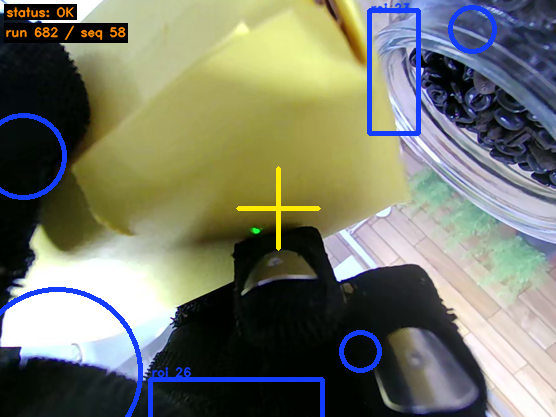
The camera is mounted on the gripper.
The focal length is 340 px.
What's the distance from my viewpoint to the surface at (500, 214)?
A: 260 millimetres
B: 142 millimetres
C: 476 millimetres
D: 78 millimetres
B
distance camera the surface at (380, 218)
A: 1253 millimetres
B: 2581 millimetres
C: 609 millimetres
C
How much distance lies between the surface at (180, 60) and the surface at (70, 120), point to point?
26 millimetres
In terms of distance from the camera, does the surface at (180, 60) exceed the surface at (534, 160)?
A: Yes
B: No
B
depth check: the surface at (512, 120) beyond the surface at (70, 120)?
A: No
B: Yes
B
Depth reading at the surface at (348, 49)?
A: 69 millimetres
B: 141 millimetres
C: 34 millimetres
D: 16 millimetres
A
